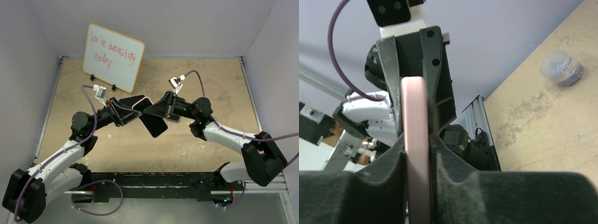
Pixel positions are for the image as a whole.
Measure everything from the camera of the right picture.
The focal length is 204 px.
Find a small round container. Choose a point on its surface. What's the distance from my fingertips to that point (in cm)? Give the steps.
Where the fingertips would meet: at (419, 136), depth ≈ 15.0 cm
Small round container: at (561, 68), depth ≈ 39.8 cm
Ahead = object depth - fingertip depth = 39.8 - 15.0 = 24.8 cm
Right of the fingertips ≈ 28.0 cm
Down from the fingertips ≈ -10.8 cm
Straight-line distance = √(ahead² + right² + down²) = √(24.8² + 28.0² + (-10.8)²) = 38.9 cm
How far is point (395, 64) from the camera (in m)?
0.21
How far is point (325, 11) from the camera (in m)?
0.64
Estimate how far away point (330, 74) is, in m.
0.78
